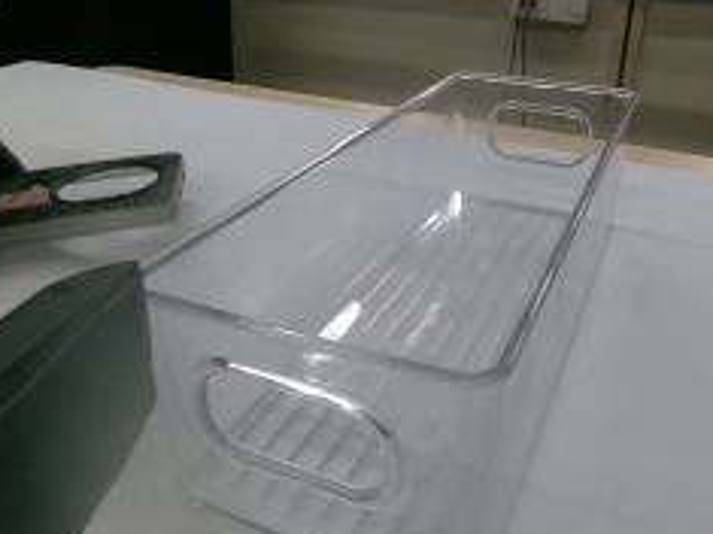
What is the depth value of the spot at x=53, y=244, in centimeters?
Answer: 34.5
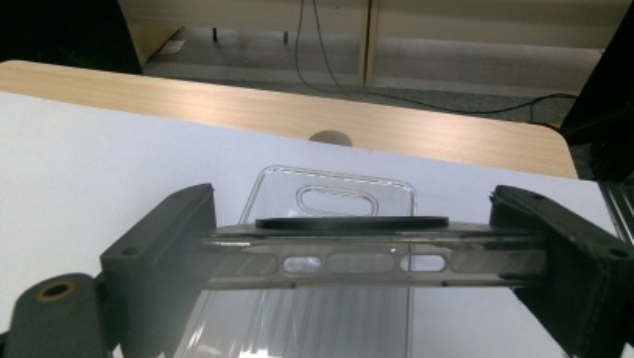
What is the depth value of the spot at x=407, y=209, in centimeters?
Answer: 28.3
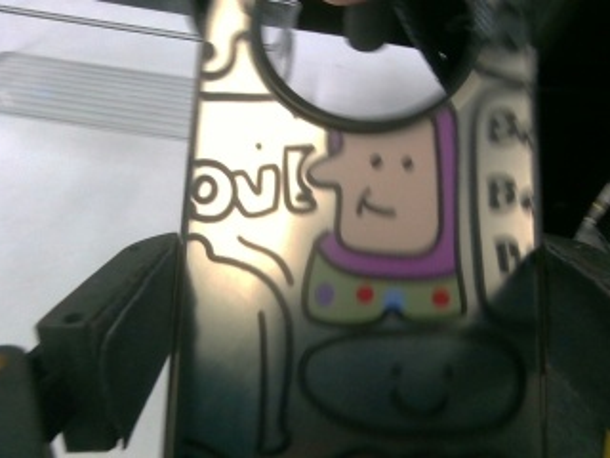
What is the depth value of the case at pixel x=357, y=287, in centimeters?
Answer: 8.0
